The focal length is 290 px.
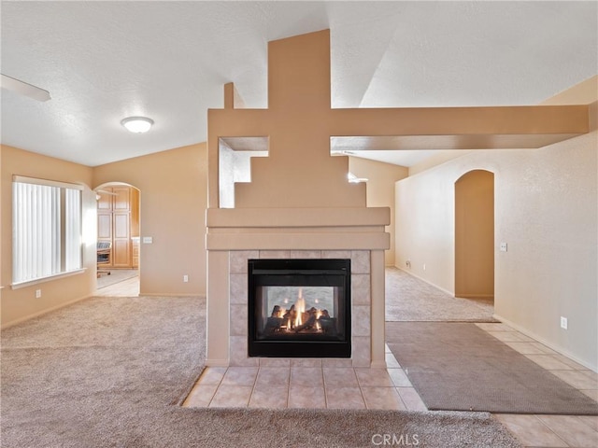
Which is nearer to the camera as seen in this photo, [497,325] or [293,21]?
[293,21]

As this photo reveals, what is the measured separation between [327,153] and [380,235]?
3.00ft

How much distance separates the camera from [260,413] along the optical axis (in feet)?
6.64

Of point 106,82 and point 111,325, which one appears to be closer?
point 106,82

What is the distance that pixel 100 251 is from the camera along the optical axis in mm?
8047

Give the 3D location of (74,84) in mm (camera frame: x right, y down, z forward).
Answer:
(-2108, -1310, 2719)

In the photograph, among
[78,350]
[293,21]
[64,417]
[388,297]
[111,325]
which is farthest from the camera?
[388,297]

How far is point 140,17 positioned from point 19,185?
343 cm

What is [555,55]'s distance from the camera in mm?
2652

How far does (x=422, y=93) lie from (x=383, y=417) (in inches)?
143

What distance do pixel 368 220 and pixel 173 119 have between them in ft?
9.93

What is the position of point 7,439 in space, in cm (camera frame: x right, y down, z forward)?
(-180, 133, 179)

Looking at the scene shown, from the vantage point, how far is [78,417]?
78.4 inches

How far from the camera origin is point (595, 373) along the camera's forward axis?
2.62 m

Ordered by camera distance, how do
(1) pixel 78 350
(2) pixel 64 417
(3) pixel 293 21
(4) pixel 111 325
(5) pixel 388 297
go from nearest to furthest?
(2) pixel 64 417 → (3) pixel 293 21 → (1) pixel 78 350 → (4) pixel 111 325 → (5) pixel 388 297

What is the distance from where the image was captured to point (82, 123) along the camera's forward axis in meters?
3.53

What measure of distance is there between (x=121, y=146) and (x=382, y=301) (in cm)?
450

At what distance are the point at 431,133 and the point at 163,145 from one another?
4.29 metres

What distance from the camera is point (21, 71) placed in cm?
242

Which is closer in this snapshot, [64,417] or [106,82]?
[64,417]

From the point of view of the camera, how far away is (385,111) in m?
2.72

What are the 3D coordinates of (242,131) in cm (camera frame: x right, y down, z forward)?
(-53, -87, 273)

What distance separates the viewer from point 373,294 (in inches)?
107
